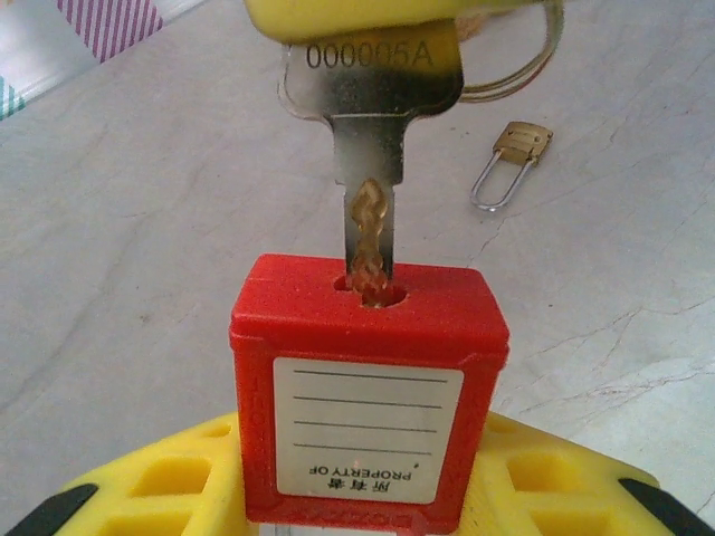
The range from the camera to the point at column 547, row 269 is 10 inches.
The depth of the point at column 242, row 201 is 13 inches.
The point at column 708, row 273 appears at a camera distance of 9 inches.
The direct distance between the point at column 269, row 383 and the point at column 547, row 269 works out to 9 inches.
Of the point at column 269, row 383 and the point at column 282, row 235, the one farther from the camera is the point at column 282, row 235.
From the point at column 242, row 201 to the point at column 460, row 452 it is 11 inches.
